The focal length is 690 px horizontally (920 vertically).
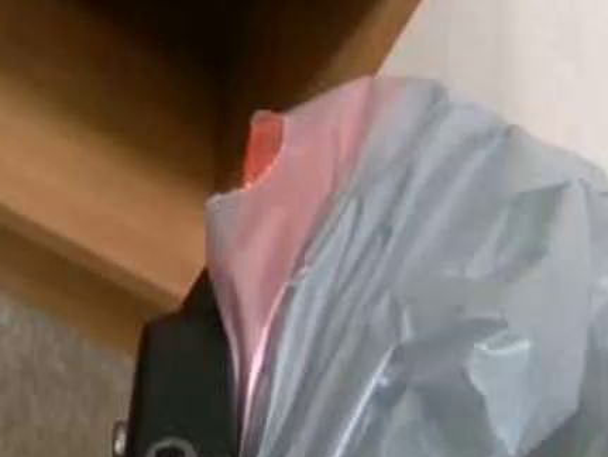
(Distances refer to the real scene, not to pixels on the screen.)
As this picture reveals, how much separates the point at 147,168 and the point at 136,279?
0.236 ft

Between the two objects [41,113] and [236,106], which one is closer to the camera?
[41,113]

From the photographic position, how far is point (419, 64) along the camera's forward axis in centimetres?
70.0

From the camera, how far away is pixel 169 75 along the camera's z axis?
1.664ft

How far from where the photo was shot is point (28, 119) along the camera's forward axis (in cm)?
40.6

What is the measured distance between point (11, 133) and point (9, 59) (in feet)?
0.161

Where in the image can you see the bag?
(443, 350)

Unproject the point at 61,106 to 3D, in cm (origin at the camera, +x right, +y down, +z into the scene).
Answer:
(-15.5, -5.9, 42.7)

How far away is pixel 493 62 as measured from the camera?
0.704m

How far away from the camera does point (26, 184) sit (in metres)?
0.379

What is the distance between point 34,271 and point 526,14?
49.3cm

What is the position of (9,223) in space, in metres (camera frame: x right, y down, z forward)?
(-0.164, -0.003, 0.366)

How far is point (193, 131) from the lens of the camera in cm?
48.9

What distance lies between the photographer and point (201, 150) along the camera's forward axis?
48.2 centimetres

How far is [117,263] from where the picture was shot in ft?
1.272

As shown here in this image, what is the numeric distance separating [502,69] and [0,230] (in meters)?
0.506
